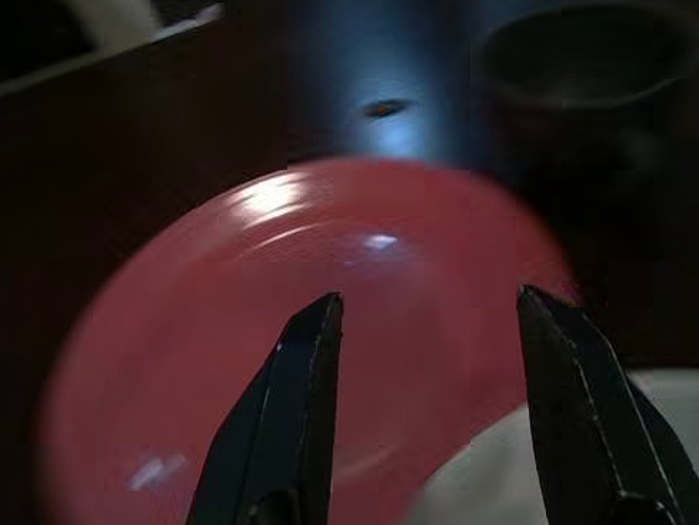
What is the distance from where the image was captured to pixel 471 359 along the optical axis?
0.753 feet

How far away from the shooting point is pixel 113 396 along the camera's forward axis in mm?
260

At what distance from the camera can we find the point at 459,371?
0.23 m

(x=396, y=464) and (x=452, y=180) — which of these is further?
(x=452, y=180)

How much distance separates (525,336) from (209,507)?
0.205ft

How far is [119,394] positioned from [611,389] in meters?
0.23

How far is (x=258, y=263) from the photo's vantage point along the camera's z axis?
312 millimetres

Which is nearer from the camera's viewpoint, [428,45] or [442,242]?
[442,242]

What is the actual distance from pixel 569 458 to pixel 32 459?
0.25 metres

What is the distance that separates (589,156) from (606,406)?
0.20 meters

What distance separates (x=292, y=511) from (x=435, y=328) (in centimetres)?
18.4

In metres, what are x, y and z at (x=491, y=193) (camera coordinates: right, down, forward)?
(0.069, -0.033, 0.284)

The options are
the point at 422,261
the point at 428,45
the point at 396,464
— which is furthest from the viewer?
the point at 428,45

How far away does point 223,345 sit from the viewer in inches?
10.99

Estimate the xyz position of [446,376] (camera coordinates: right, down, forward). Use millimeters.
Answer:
(38, 45, 229)

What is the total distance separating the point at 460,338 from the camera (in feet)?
0.78

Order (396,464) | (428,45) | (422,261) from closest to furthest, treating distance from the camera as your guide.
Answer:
(396,464) → (422,261) → (428,45)

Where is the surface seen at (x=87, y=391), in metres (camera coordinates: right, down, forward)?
(-0.111, 0.055, 0.258)

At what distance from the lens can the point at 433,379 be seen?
0.754 ft

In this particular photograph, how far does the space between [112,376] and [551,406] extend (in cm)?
22.6

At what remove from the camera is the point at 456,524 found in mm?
151

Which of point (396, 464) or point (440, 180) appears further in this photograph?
point (440, 180)

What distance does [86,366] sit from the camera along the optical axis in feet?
0.88
